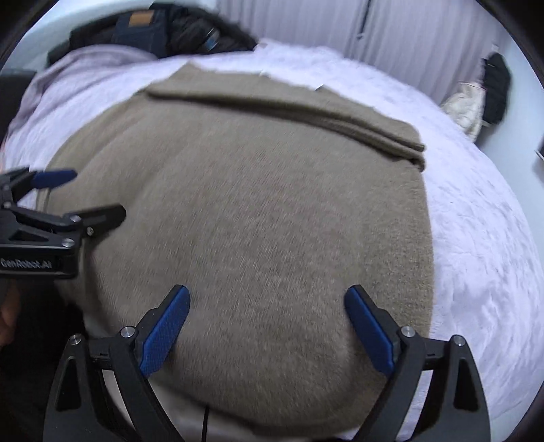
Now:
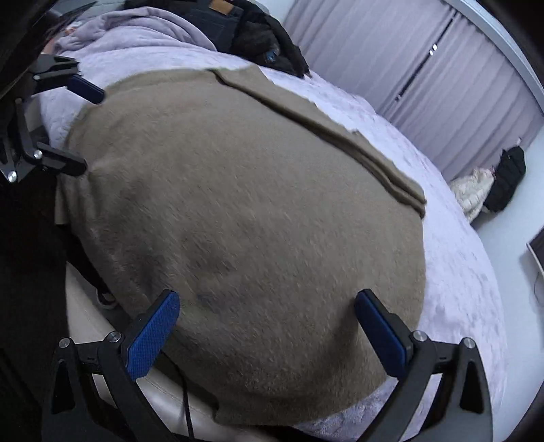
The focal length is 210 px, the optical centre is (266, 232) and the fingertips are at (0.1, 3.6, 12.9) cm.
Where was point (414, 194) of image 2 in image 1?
[406, 143]
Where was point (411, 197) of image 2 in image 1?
[403, 146]
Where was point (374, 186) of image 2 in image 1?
[353, 151]
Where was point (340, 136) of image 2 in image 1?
[298, 106]
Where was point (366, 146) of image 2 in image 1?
[335, 103]
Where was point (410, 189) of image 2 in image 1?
[399, 138]
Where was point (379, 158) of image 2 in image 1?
[352, 114]
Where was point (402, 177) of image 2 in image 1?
[386, 125]
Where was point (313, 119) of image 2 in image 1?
[265, 98]
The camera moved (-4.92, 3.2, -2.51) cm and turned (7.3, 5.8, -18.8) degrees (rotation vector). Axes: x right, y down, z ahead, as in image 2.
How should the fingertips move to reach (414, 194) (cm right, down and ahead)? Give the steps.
In image 1: (406, 143)
Lens distortion: too large to triangulate
Depth ≈ 22.4 cm
Right of the camera ≈ 19.6 cm
Down from the camera ≈ -5.0 cm
From the fingertips = (right, down, depth) - fingertips = (19.6, -5.0, 22.4) - (0.1, 3.6, 12.9) = (19.5, -8.6, 9.5) cm
Is that point where the fingertips would close? no
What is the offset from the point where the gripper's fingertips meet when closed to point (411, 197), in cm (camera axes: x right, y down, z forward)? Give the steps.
In image 1: (403, 146)
Lens distortion: too large to triangulate
Depth ≈ 22.2 cm
Right of the camera ≈ 18.8 cm
Down from the camera ≈ -4.6 cm
From the fingertips = (right, down, depth) - fingertips = (18.8, -4.6, 22.2) - (0.1, 3.6, 12.9) = (18.7, -8.2, 9.3) cm
Is that point where the fingertips would close? no
